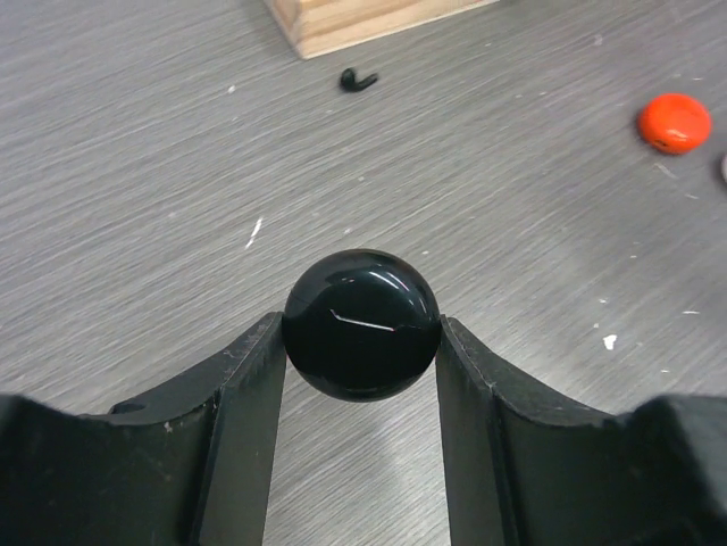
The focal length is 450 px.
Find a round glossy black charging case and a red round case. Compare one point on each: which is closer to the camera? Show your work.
Round glossy black charging case: pixel (361, 322), depth ~ 13.0 cm
Red round case: pixel (675, 121), depth ~ 33.0 cm
Comparison: 13.0 < 33.0
Answer: round glossy black charging case
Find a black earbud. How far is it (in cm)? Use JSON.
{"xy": [351, 80], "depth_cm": 33.4}
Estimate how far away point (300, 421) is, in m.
0.251
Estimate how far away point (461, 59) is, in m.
0.364
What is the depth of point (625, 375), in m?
0.275
